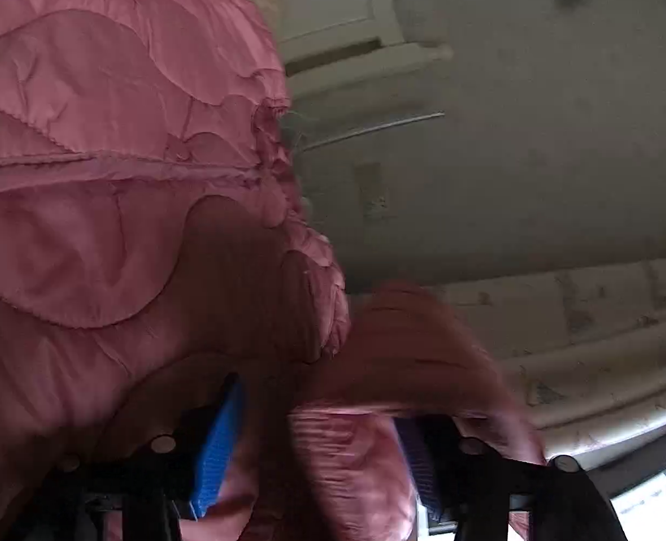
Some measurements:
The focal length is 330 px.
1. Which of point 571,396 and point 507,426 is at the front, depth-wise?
point 507,426
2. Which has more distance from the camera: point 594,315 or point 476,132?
point 476,132
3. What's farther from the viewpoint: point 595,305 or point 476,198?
point 476,198
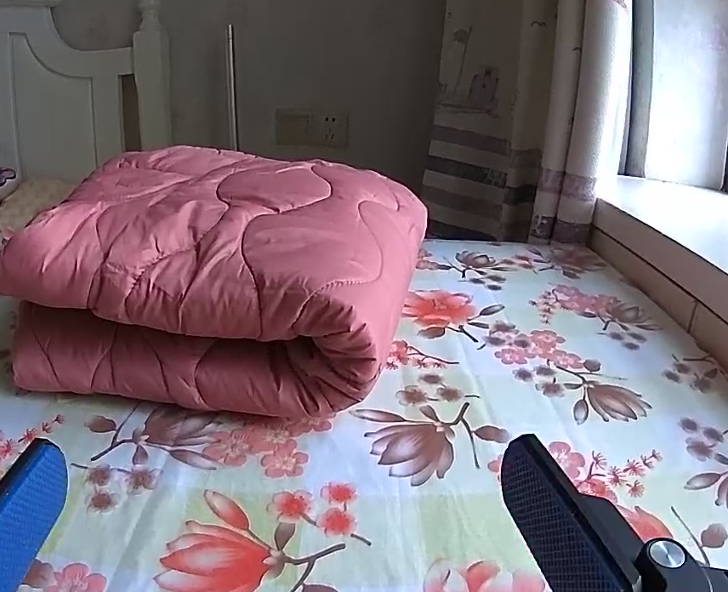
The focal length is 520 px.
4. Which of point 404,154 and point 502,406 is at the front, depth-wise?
point 502,406
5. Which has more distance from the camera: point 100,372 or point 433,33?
point 433,33
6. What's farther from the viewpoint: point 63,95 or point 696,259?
point 63,95
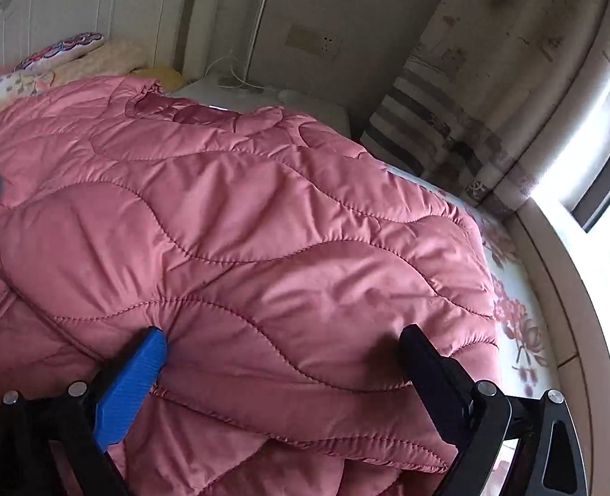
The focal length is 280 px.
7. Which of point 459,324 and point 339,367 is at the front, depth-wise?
point 339,367
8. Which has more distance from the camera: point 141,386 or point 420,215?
point 420,215
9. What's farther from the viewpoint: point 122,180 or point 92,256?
point 122,180
